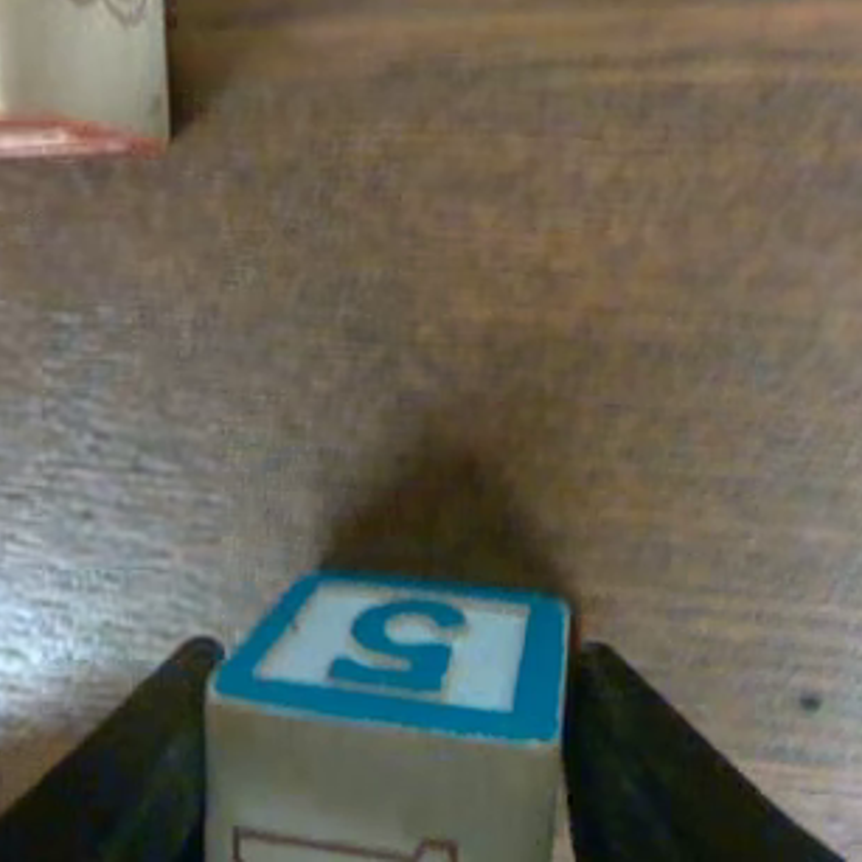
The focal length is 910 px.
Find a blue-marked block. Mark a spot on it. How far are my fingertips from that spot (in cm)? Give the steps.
Where the fingertips would meet: at (391, 688), depth ≈ 9.5 cm
Blue-marked block: at (386, 694), depth ≈ 7.8 cm
Forward = object depth - fingertip depth = 7.8 - 9.5 = -1.7 cm
Right of the fingertips ≈ 0.0 cm
Down from the fingertips ≈ -0.6 cm
Distance = sqrt(forward^2 + right^2 + down^2) = sqrt((-1.7)^2 + 0.0^2 + (-0.6)^2) = 1.8 cm
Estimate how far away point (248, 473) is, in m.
0.11
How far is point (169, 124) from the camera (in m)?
0.11
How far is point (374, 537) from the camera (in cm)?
10.6
